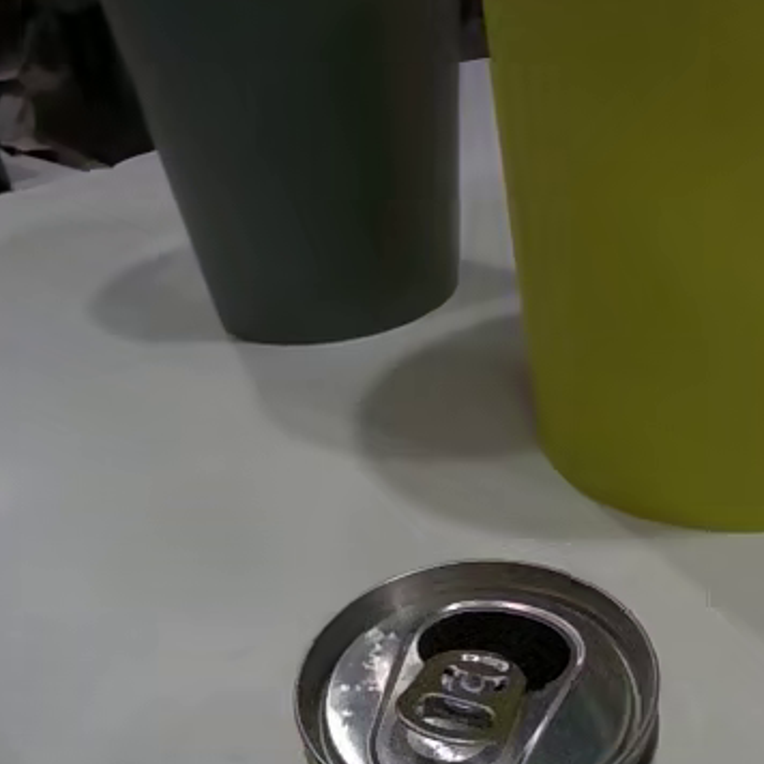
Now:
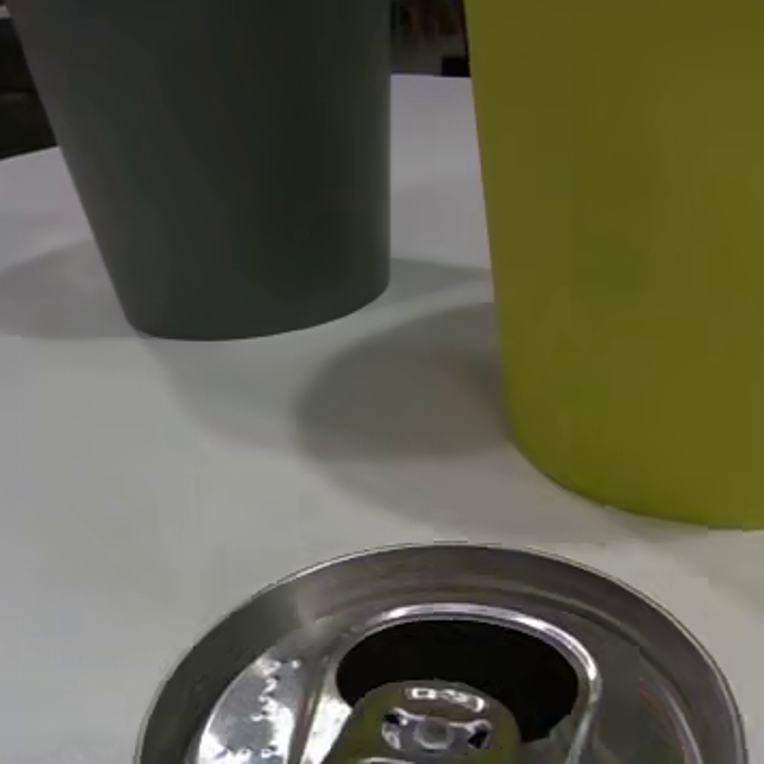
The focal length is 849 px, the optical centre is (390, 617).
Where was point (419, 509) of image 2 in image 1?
[457, 508]
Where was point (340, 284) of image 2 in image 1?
[407, 294]
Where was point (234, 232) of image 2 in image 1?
[313, 253]
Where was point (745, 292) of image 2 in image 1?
[719, 338]
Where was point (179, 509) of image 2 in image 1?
[259, 503]
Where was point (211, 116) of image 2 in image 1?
[293, 155]
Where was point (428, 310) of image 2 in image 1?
[486, 316]
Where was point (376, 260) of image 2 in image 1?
[441, 270]
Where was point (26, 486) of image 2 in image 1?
[136, 480]
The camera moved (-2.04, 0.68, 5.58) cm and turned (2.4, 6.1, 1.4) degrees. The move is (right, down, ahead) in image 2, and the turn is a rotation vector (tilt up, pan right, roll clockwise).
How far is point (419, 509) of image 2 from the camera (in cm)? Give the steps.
Match in image 1: (457, 508)
Lens distortion: small
With the camera's turn undone = (457, 508) rotated by (-2.4, -6.1, -1.4) degrees = (364, 544)
Shift in x = 364 - 419 = -55 px
Pixels from centre = 364 - 390 = -26 px
Depth = (focal length × move right - pixels from centre × move ahead) / shift = (849 × (-2.04) - (-26) × 5.58) / (-55) = (-1731.96 - (-145.08)) / (-55) = -1586.88 / (-55) = 28.9 cm
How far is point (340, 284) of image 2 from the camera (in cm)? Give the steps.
Match in image 1: (407, 294)
Lens distortion: small
With the camera's turn undone = (407, 294) rotated by (-2.4, -6.1, -1.4) degrees = (309, 334)
Shift in y = 334 - 284 = 50 px
Pixels from centre = 334 - 617 = -283 px
Depth = (focal length × move down - pixels from centre × move ahead) / shift = (849 × 0.68 - (-283) × 5.58) / 50 = (577.32 - (-1579.14)) / 50 = 2156.46 / 50 = 43.1 cm
